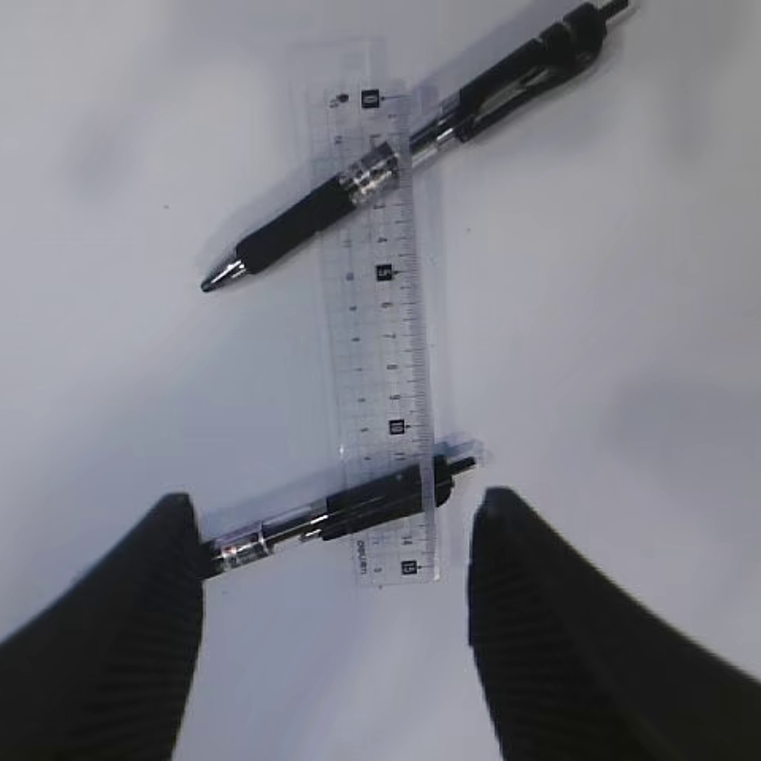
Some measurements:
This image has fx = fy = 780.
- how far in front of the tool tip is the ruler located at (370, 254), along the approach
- About 12.5 centimeters
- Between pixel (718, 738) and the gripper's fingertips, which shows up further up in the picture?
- The gripper's fingertips
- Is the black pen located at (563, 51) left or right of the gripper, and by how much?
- Right by 6.7 centimeters
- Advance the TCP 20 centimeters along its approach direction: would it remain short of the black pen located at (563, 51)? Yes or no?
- No
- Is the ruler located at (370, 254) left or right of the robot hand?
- Right
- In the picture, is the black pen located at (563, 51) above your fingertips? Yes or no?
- Yes
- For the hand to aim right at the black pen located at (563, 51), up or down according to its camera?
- Up
